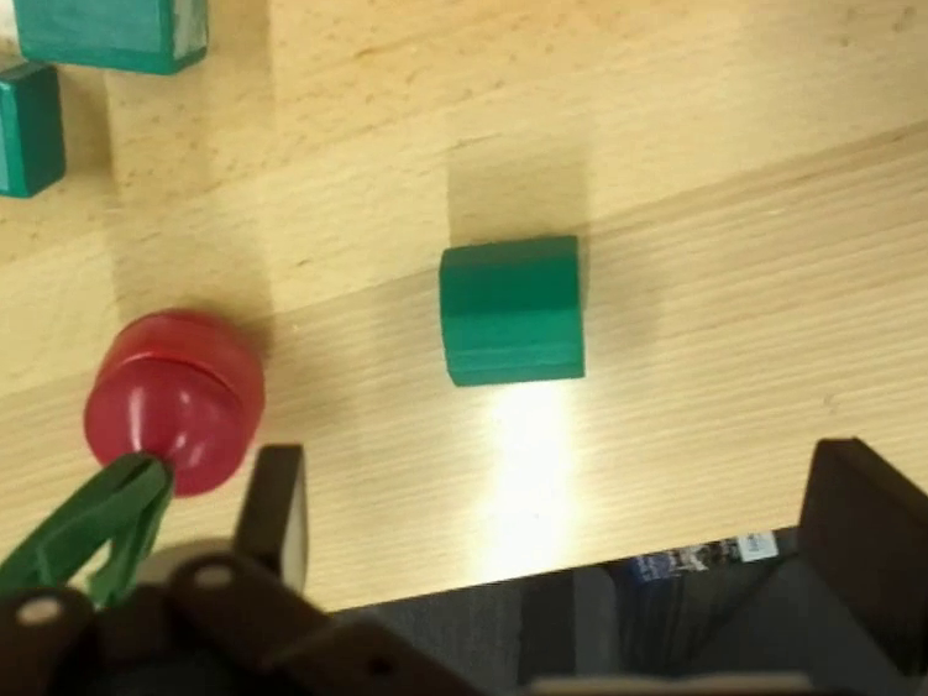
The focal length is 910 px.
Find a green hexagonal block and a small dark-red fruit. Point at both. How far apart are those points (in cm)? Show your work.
Green hexagonal block: pixel (513, 312), depth ≈ 23.7 cm
Small dark-red fruit: pixel (178, 396), depth ≈ 25.1 cm
Gap in the image plane ≈ 9.4 cm
Depth gap = 25.1 - 23.7 = 1.4 cm
Distance = √(gap in the image plane² + depth gap²) = √(9.4² + 1.4²) = 9.5 cm
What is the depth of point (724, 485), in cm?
30.0
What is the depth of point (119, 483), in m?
0.229
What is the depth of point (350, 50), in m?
0.241
